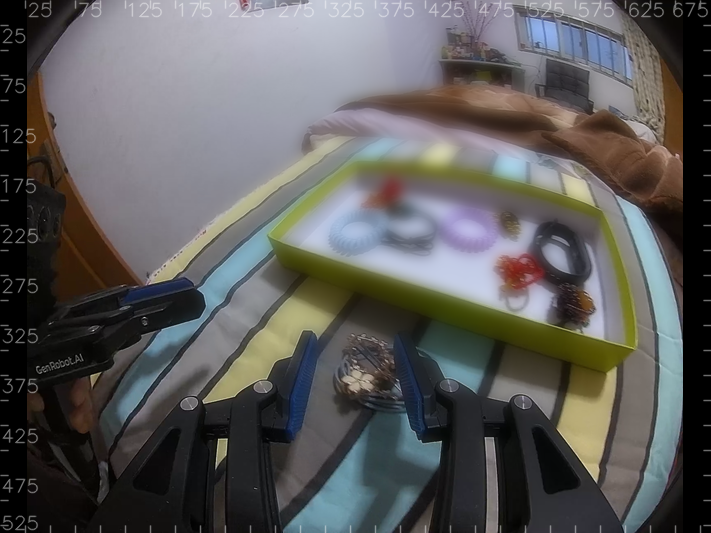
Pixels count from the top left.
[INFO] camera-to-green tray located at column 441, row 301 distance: 13.5 cm.
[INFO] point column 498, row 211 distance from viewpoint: 21.4 cm.
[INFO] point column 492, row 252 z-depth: 18.0 cm.
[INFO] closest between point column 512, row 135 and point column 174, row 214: Point column 512, row 135.
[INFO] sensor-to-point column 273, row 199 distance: 31.7 cm.
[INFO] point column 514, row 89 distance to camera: 139.1 cm.
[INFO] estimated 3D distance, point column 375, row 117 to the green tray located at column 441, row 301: 62.3 cm.
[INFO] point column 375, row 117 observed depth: 57.9 cm.
